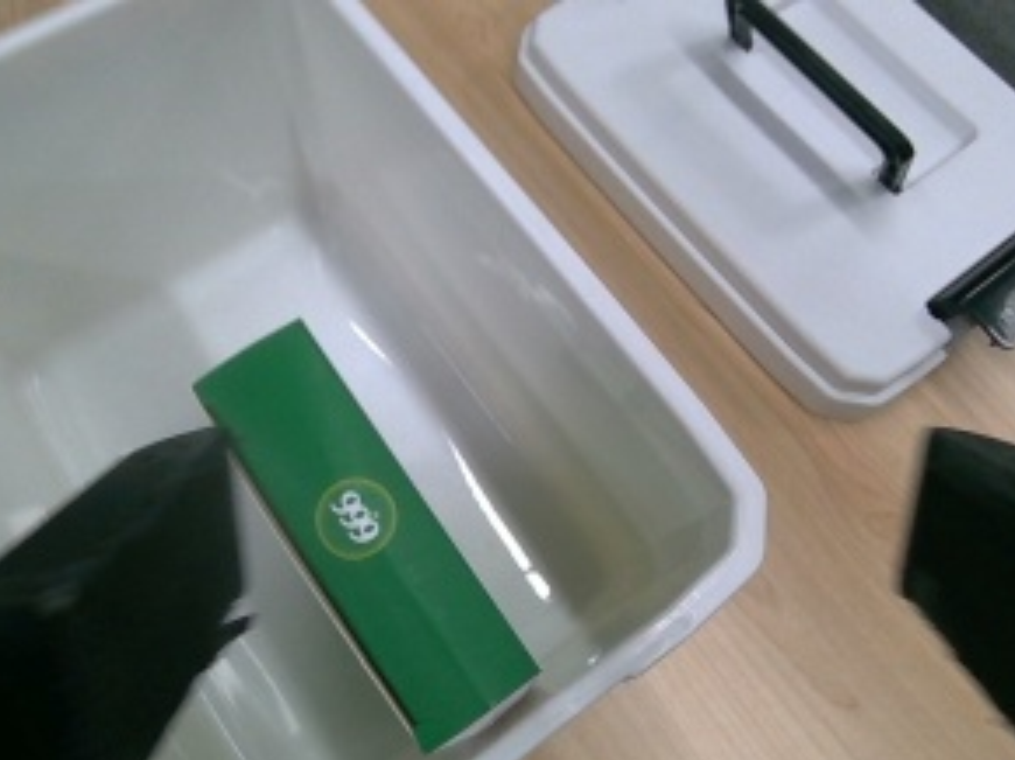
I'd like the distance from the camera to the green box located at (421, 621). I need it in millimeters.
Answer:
Roughly 148 millimeters
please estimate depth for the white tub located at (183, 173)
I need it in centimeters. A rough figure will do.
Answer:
Roughly 28 centimeters
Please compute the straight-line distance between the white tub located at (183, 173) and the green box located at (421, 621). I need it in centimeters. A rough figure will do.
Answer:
Roughly 21 centimeters
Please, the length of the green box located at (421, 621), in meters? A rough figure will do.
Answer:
Roughly 0.09 meters
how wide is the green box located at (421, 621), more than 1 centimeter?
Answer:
Yes
